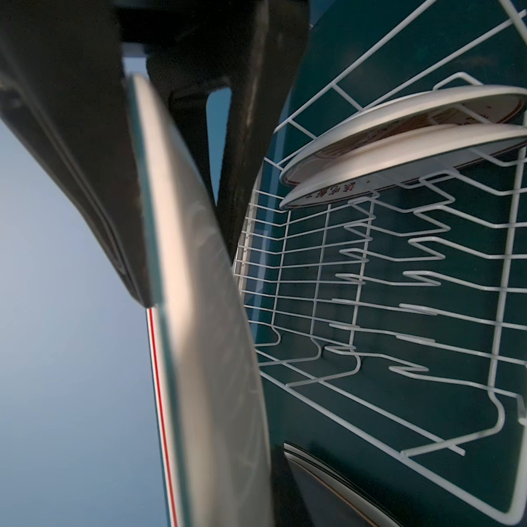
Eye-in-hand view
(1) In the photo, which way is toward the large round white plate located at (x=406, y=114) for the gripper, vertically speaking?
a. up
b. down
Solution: a
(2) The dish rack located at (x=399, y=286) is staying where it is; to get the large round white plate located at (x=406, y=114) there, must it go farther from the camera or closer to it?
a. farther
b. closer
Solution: a
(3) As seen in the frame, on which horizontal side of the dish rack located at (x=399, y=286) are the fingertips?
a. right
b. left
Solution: b
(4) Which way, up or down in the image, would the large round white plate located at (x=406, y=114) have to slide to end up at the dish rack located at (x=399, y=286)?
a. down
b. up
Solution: a
